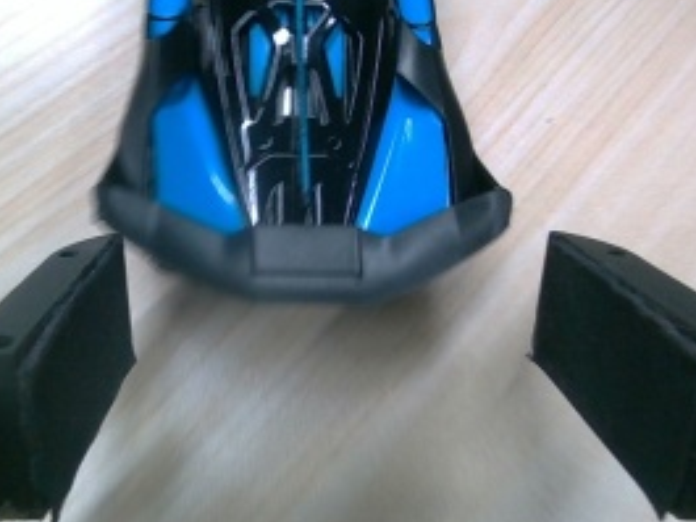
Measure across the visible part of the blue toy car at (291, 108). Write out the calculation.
Actual size ~ 6.2 cm
Edge pixels: (130, 108), (458, 108)
Size in pixels = 458 - 130 = 328 px
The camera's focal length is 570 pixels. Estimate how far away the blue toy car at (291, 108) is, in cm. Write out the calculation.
Depth = focal length * actual size / size in pixels = 570 * 6.2 / 328 = 10.8 cm
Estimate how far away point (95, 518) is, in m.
0.104
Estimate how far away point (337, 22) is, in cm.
11.2
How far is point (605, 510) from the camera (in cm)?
10.7
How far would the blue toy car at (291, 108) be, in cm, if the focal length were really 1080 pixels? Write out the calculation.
Depth = focal length * actual size / size in pixels = 1080 * 6.2 / 328 = 20.4 cm
